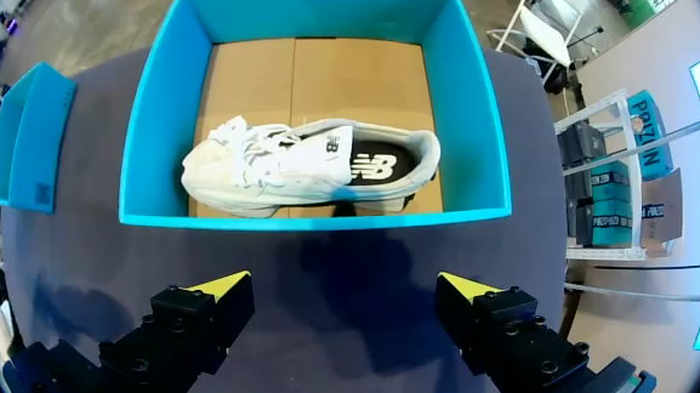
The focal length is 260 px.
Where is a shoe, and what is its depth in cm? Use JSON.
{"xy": [306, 169], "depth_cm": 21.7}
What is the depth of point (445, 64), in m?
0.309
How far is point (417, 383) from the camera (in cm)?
30.0
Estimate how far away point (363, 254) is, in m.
0.324
